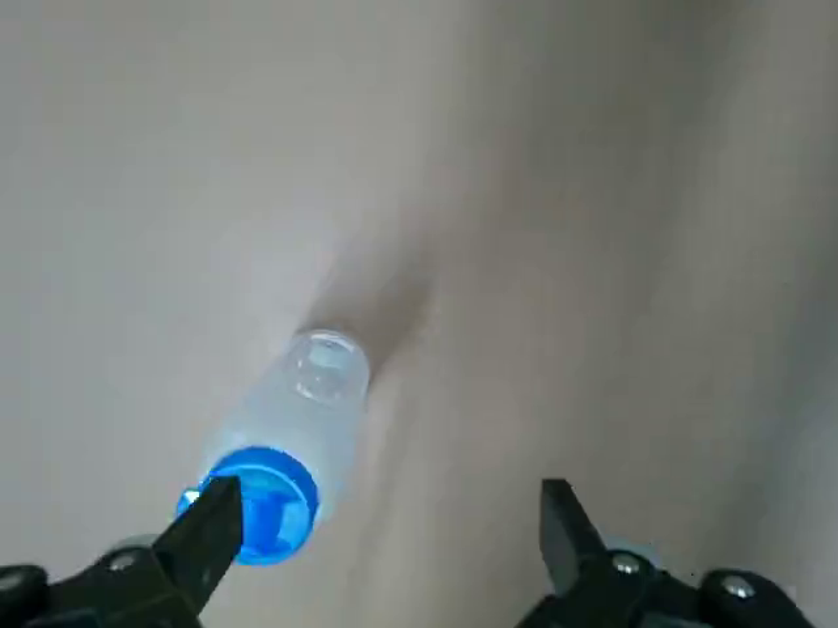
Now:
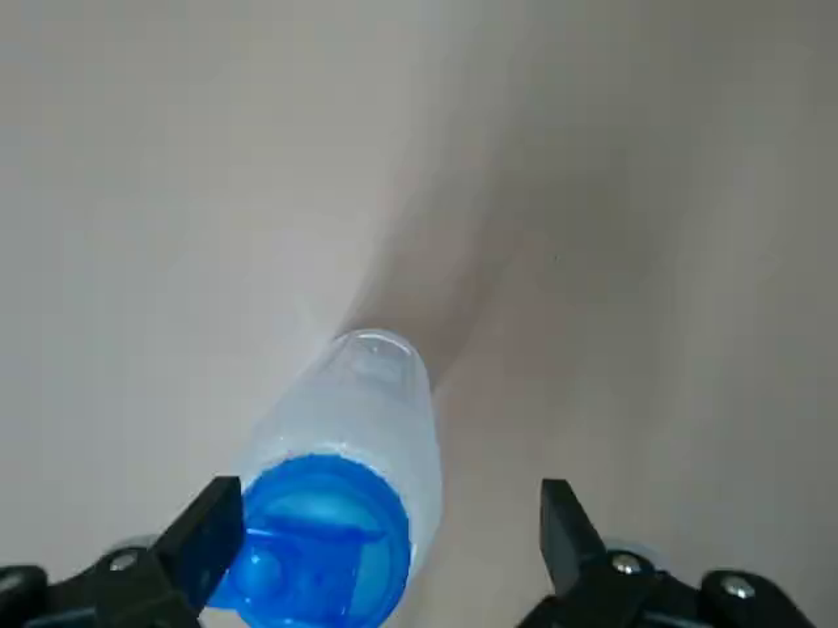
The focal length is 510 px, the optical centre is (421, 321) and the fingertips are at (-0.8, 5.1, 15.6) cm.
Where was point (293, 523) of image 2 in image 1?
[258, 495]
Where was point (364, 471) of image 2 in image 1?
[289, 460]
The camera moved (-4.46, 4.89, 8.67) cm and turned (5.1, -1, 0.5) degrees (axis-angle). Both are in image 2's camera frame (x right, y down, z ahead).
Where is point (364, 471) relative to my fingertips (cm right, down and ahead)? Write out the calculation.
In image 1: (289, 460)
Lens distortion: small
Corrected for the turn = (289, 460) rotated by (-5.1, 1, -0.5) degrees = (296, 511)
Disparity in x = 296 - 364 = -68 px
Pixels from centre = 296 - 421 = -125 px
Depth = (focal length * move right - pixels from centre * move ahead) / disparity = (510 * (-4.46) - (-125) * 8.67) / (-68) = (-2274.6 - (-1083.75)) / (-68) = -1190.85 / (-68) = 17.5 cm
Right of the camera = (x - centre x) * depth / focal length = (364 - 421) * 17.5 / 510 = -2.0 cm
Down from the camera = (y - centre y) * depth / focal length = (471 - 321) * 17.5 / 510 = 5.1 cm
From the fingertips = (right, down, depth) - fingertips = (-2.0, 5.1, 17.5) - (-0.8, 5.1, 15.6) = (-1.2, 0.0, 1.9) cm
Between the fingers? no
